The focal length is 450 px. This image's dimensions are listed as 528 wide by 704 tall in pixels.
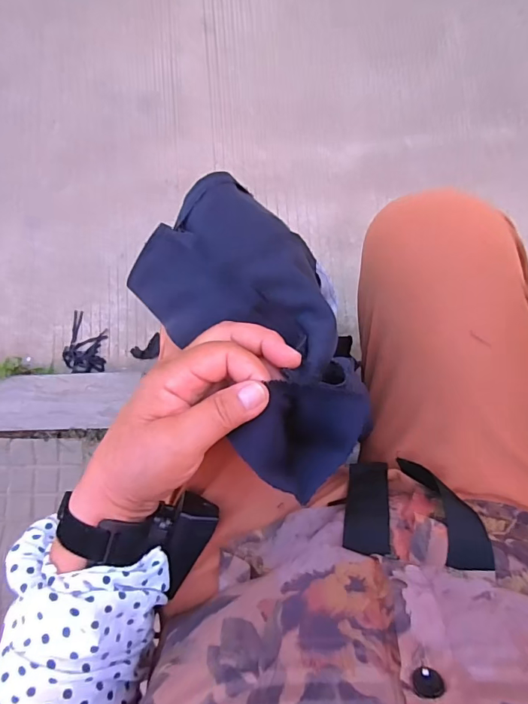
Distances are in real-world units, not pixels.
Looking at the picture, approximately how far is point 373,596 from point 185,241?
0.260 meters

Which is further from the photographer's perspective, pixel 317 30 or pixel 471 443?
pixel 317 30

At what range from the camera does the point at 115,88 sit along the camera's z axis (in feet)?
3.441

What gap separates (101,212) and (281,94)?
476mm

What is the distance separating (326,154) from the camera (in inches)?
37.39

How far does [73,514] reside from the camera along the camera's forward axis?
279 millimetres

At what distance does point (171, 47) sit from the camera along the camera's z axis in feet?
3.405

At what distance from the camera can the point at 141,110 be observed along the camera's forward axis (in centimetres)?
102.3

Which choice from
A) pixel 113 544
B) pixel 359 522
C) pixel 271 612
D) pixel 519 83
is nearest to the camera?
pixel 271 612

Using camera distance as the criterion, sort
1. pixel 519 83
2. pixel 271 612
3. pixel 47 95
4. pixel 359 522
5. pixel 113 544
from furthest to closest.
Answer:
pixel 47 95 → pixel 519 83 → pixel 359 522 → pixel 113 544 → pixel 271 612

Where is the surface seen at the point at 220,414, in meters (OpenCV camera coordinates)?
(-0.026, 0.036, 0.261)

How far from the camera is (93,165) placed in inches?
40.20

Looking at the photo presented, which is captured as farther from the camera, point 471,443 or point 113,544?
point 471,443

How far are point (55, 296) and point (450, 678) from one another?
998 millimetres

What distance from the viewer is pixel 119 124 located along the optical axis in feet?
3.362

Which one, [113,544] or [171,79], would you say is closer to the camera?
[113,544]

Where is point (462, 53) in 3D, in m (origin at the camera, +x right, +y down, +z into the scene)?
(0.426, -0.642, 0.965)

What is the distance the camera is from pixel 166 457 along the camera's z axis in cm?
25.6

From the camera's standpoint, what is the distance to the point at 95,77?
106.3cm

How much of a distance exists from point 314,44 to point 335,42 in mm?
45

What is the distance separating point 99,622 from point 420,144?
40.15 inches

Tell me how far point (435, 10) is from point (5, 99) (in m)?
1.006

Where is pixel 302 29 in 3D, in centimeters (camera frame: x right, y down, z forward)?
(8.9, -73.9, 102.9)
